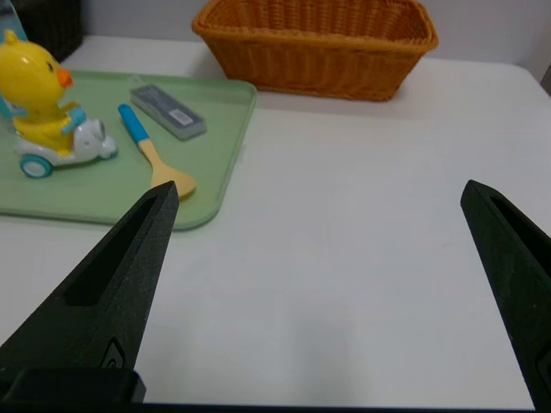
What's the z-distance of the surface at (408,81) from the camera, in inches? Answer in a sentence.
In camera coordinates, the surface at (408,81) has a depth of 21.0 in.
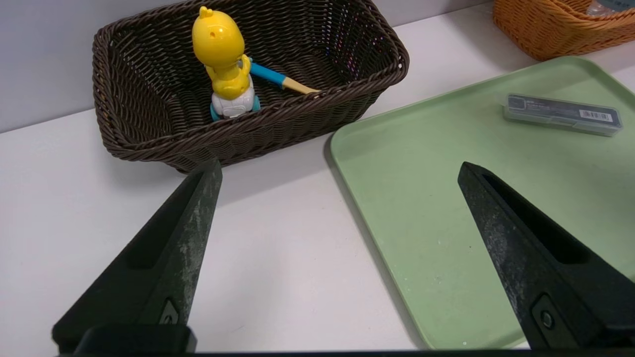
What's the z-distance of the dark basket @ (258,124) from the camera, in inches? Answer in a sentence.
In camera coordinates, the dark basket @ (258,124) has a depth of 11.3 in.
